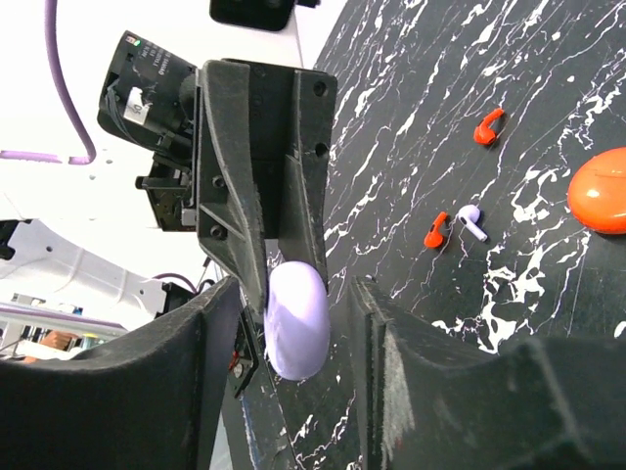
(1) Distance of the round red-orange case at (x=602, y=191) relative to the surface at (x=272, y=67)? Use a full sentence.
Solution: The straight-line distance between the surface at (x=272, y=67) and the round red-orange case at (x=602, y=191) is 19 cm.
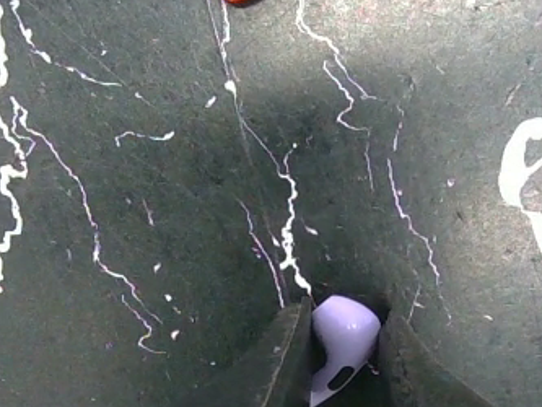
(2) Distance of the surface at (x=251, y=85) relative to the pale purple earbud at (x=345, y=336)? Use a full sentence.
Solution: The straight-line distance between the pale purple earbud at (x=345, y=336) and the surface at (x=251, y=85) is 6 cm.
